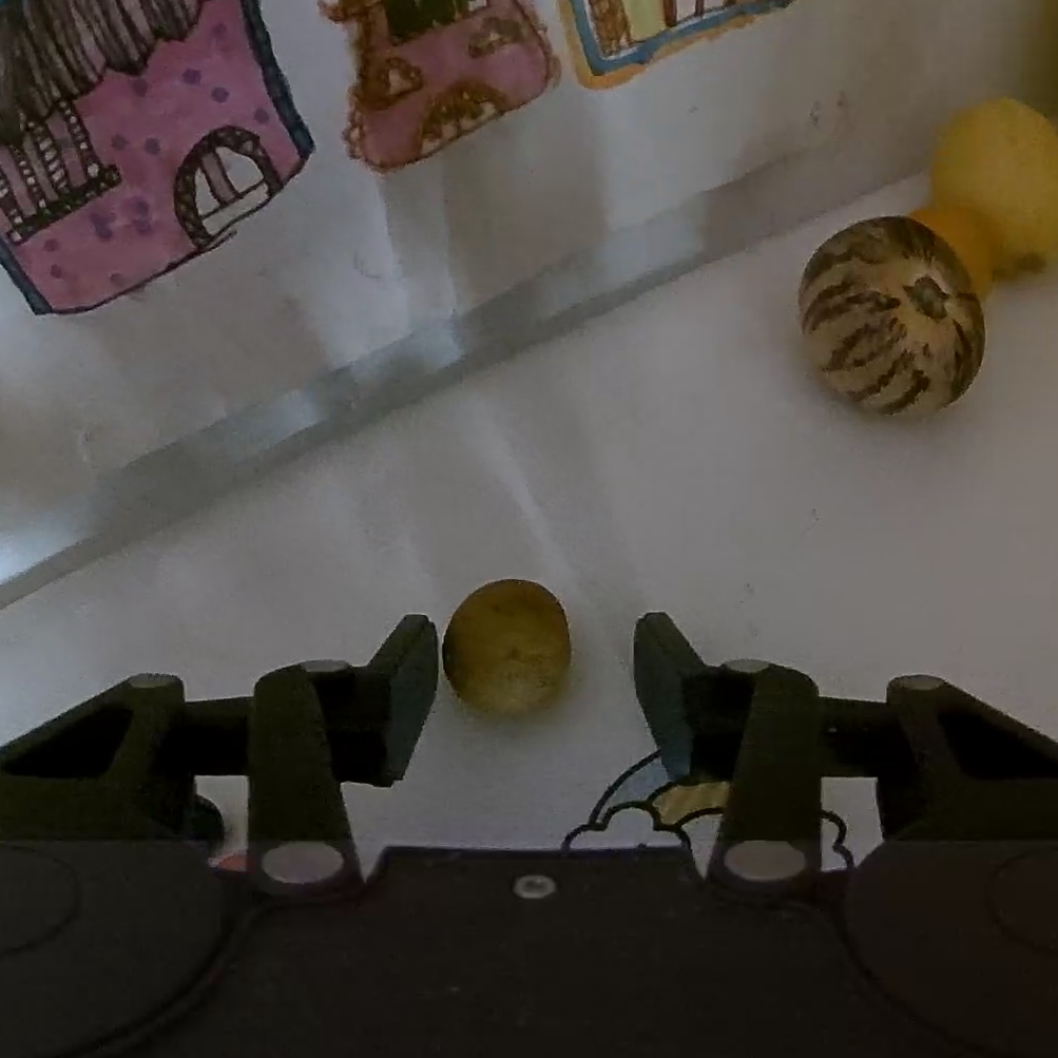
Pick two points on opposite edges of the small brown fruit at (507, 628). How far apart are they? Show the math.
True span ≈ 2.9 cm
Opposite edges: (507, 579), (507, 718)
Apparent span = 718 − 579 = 139 px
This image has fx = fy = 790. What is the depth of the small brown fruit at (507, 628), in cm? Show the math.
Depth = focal length × true span ÷ apparent span = 790 × 2.9 ÷ 139 = 16.5 cm
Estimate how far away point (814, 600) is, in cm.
16.9
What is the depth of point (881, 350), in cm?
17.5
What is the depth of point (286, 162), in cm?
15.1
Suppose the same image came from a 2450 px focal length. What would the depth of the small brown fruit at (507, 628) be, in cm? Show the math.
Depth = focal length × true span ÷ apparent span = 2450 × 2.9 ÷ 139 = 51.1 cm
